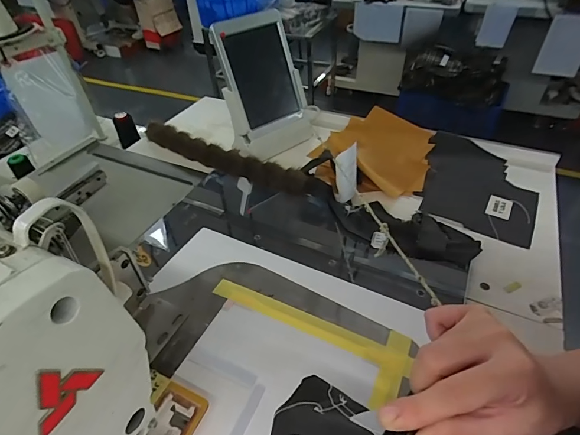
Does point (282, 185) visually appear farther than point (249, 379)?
Yes

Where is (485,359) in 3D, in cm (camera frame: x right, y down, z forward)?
(11.3, 8.1, 20.8)

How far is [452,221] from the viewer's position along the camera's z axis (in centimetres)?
57.5

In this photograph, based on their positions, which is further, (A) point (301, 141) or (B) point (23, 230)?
(A) point (301, 141)

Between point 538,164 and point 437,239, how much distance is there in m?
0.34

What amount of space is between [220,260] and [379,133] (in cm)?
45.6

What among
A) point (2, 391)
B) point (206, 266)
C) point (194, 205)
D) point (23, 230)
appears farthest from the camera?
point (194, 205)

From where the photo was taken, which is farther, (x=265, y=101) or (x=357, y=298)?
(x=265, y=101)

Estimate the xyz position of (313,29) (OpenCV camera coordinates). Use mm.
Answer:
(164, -1283, 2473)

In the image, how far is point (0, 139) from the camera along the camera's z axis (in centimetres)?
136.9

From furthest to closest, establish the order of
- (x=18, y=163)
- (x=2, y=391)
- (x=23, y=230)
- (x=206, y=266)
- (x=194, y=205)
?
1. (x=18, y=163)
2. (x=194, y=205)
3. (x=206, y=266)
4. (x=23, y=230)
5. (x=2, y=391)

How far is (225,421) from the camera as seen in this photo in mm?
357

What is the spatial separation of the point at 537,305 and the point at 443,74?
2.15m

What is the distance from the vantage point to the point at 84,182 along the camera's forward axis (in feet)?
1.87

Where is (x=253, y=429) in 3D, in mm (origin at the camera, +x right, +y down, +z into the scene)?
(-35, 206, 351)

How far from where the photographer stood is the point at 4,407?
15.9 centimetres

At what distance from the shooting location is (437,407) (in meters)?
0.20

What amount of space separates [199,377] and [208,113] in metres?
0.66

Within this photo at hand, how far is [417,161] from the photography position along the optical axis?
693mm

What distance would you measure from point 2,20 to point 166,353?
798mm

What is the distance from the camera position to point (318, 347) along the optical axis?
40.9 cm

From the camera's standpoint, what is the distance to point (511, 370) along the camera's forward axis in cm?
19.7

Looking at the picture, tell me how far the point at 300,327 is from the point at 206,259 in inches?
6.78
